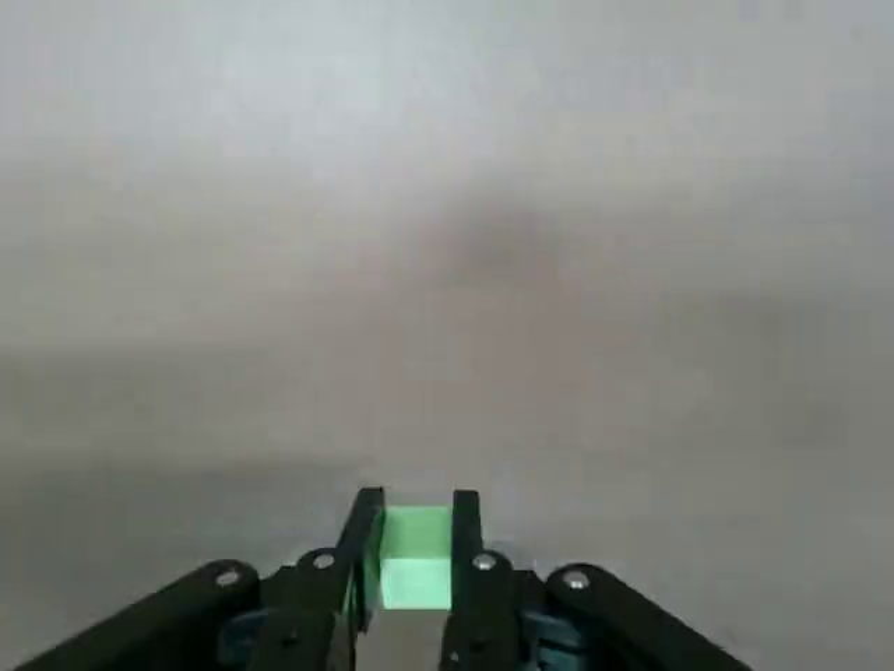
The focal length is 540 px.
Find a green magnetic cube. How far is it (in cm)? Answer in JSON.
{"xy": [415, 565], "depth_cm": 13.1}
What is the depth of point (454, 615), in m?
0.08
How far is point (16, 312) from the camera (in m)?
0.23
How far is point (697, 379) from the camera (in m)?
0.21
